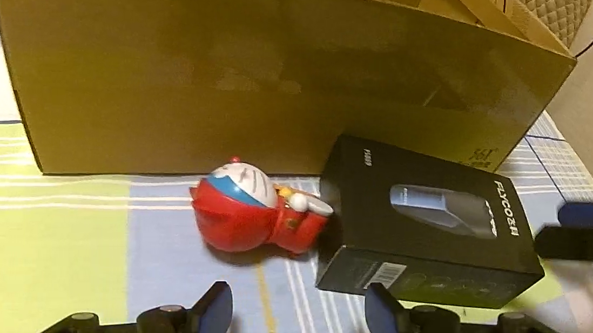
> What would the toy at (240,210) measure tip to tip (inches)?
2.6 inches.
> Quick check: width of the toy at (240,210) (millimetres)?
About 39 millimetres across.
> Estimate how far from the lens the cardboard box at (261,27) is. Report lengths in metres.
Around 0.163 metres.
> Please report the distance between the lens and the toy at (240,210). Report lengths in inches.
The depth is 7.2 inches.
